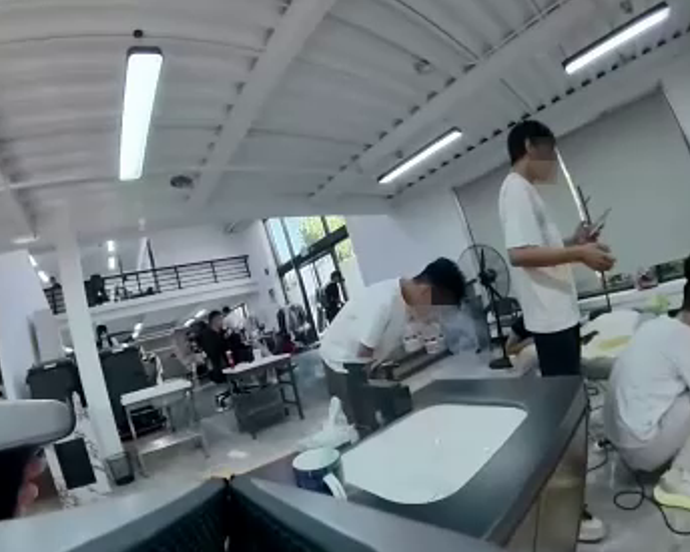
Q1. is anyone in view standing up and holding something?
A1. Yes, a person in a white t-shirt on the right is standing with something in their hand.

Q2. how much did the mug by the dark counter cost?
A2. Can't tell, nothing in the photo shows the mug's price.

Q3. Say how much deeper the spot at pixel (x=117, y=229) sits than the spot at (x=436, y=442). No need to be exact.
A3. ~2.1 metres

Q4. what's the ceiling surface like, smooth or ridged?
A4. It's ridged, with corrugated-looking white panels and beams running across it.

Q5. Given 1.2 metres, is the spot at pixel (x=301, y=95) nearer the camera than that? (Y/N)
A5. N

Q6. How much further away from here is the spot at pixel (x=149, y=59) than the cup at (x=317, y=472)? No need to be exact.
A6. ~0.8 metres

